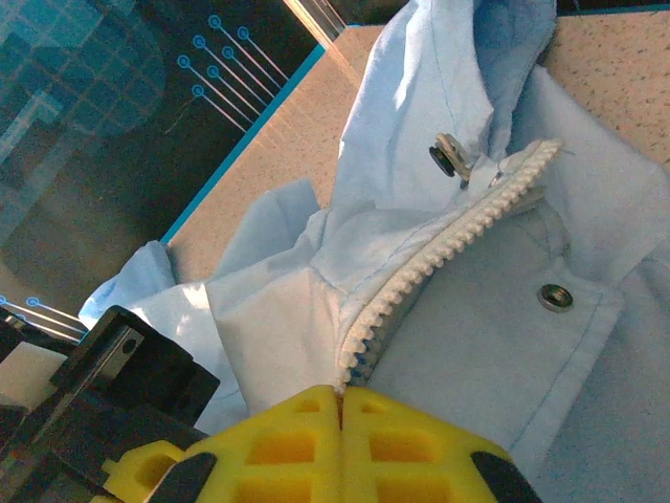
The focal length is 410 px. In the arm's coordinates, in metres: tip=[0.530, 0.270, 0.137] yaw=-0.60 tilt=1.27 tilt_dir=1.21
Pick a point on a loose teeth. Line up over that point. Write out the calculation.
Loose teeth: pixel (450, 246)
Spot straight below the gripper: (521, 497)
Offset right in the image ≈ 0.033 m, ignoring height (the point only appears left of the landing spot because of the viewpoint)
Offset up in the image ≈ 0.033 m
Image right, in the arm's axes = (cos(yaw), sin(yaw)) = (cos(-0.60), sin(-0.60)) = (0.825, -0.565)
Image up, in the arm's axes = (-sin(yaw), cos(yaw)) = (0.565, 0.825)
Move = offset right * image right + offset up * image up = 0.033 * (0.825, -0.565) + 0.033 * (0.565, 0.825) = (0.046, 0.009) m
Target = tip + move = (0.530, 0.270) + (0.046, 0.009) = (0.576, 0.279) m
Length of the move = sqrt(0.046^2 + 0.009^2) = 0.047 m
Lined up before the move (within 0.02 m)? 0.047 >= 0.02, so no
